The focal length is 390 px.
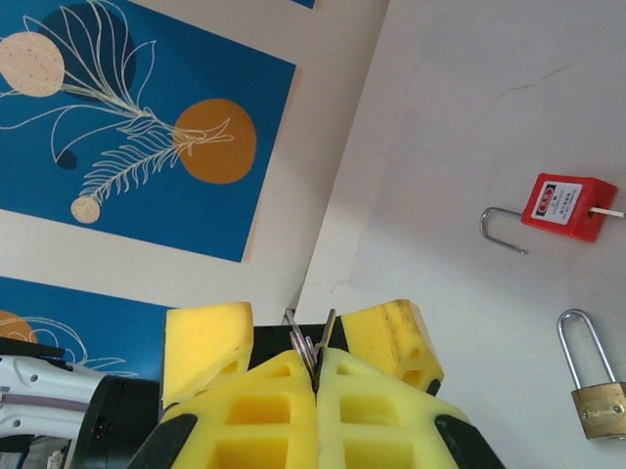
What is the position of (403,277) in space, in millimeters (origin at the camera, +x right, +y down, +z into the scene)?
(107, 50, 445)

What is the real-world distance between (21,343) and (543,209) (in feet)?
1.491

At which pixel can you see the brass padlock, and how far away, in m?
[595,405], 0.212 m

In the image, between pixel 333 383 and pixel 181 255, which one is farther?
pixel 181 255

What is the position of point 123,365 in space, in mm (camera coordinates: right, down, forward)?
(-385, 271, 785)

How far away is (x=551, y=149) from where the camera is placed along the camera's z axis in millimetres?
295

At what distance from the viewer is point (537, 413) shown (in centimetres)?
25.4

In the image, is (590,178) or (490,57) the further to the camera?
(490,57)

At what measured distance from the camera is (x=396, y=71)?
0.609m

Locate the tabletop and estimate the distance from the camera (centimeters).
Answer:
(469, 117), 40.1 centimeters

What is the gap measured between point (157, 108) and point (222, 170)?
15.9 centimetres

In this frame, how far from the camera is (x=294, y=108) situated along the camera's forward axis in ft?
2.495

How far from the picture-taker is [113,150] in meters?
0.700

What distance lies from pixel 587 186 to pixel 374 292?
29.9 centimetres

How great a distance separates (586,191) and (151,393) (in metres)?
0.298

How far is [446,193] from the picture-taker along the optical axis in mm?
407

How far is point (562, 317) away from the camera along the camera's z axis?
25.2cm

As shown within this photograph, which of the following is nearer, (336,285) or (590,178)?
(590,178)

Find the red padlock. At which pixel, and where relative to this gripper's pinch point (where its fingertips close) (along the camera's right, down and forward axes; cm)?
[562, 205], offset (16.4, -5.3, 15.6)

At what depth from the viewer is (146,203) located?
28.80 inches
